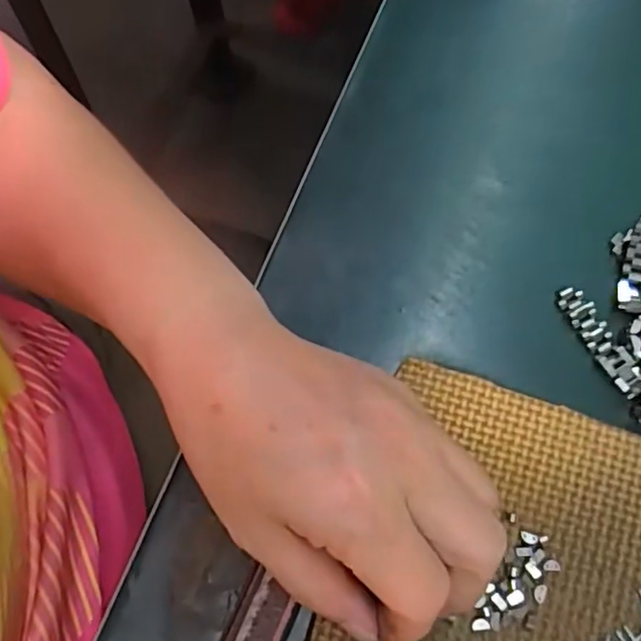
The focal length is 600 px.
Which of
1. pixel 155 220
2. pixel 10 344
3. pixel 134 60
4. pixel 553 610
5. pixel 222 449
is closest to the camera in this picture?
pixel 222 449

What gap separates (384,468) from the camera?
191 mm

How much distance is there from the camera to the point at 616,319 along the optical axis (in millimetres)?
269

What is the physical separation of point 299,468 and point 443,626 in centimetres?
9.9

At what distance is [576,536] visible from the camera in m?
0.243

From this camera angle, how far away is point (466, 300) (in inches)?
11.01

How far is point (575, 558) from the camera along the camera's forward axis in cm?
24.1

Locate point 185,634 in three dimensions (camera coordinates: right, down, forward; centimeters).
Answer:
(-5.3, 12.2, 24.1)

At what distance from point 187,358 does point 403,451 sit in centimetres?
7.8

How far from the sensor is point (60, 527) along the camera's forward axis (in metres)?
0.304

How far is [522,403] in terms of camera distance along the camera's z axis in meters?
0.256

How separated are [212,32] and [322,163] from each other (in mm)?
953

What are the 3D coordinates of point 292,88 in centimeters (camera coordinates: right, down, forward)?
(-5.5, -45.5, 115.4)

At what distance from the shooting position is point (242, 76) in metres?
1.161

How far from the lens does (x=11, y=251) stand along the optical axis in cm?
27.6

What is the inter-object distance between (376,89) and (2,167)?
184mm

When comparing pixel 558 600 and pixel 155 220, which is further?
pixel 155 220

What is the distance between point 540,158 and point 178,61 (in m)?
1.047

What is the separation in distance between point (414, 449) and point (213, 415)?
67mm

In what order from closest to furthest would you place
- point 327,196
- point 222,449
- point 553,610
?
point 222,449, point 553,610, point 327,196

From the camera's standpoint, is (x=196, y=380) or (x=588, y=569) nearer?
(x=196, y=380)

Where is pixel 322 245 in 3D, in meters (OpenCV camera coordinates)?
(0.001, -0.036, 0.280)

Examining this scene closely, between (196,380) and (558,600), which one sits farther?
(558,600)
